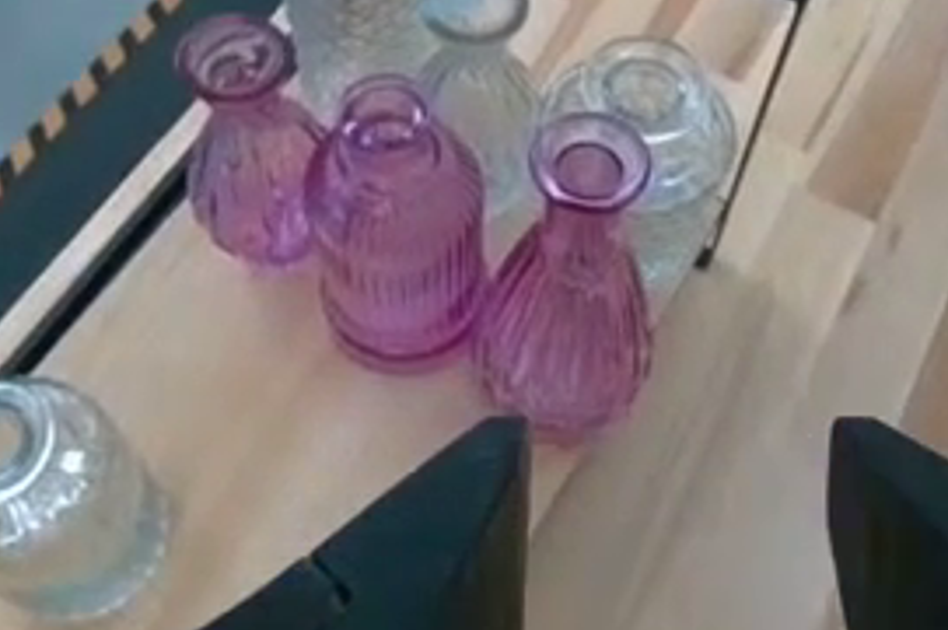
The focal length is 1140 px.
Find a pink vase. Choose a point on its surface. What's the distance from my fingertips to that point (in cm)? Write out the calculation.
Where the fingertips would meet: pixel (695, 471), depth ≈ 11.0 cm
Pink vase: pixel (564, 337), depth ≈ 39.1 cm
Forward = object depth - fingertip depth = 39.1 - 11.0 = 28.1 cm
Right of the fingertips ≈ -1.9 cm
Down from the fingertips ≈ 0.3 cm
Straight-line distance = √(forward² + right² + down²) = √(28.1² + (-1.9)² + 0.3²) = 28.2 cm
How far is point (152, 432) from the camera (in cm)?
42.1
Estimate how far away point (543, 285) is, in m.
0.377
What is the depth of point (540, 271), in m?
0.375
